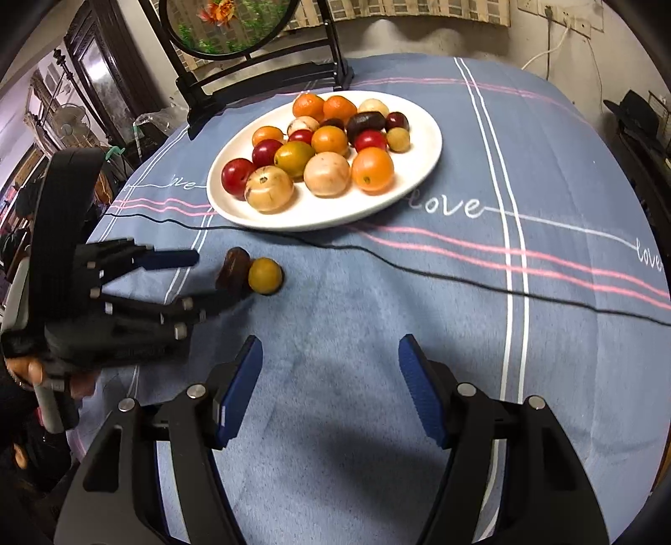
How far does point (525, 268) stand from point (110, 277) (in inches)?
12.11

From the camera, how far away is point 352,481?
4.56 inches

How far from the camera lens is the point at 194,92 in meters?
0.413

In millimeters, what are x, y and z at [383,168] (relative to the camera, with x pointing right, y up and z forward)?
(41, 85, 195)

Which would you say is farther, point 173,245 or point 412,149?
point 173,245

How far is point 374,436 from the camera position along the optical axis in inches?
5.06

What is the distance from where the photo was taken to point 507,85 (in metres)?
0.265

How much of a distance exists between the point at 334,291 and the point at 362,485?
13.3 centimetres

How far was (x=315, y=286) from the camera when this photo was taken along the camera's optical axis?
0.190 m

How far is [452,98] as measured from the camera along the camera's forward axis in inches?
10.64

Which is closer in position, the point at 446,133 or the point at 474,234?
the point at 474,234

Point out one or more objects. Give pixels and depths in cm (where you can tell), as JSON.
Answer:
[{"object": "black stand", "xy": [230, 25]}, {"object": "white plate", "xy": [323, 214]}, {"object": "thin black cable", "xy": [422, 273]}, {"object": "small yellow fruit", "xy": [265, 275], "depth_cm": 18.9}, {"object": "dark brown fruit", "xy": [234, 268], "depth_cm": 18.4}]

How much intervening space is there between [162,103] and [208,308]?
175.5 centimetres

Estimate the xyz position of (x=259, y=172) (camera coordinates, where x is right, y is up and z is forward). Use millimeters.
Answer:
(-67, 94, 219)

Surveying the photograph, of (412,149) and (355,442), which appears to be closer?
(355,442)

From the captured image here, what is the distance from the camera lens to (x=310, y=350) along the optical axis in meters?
0.168

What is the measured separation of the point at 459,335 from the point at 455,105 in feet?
0.977

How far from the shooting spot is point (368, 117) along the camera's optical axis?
22.7 cm
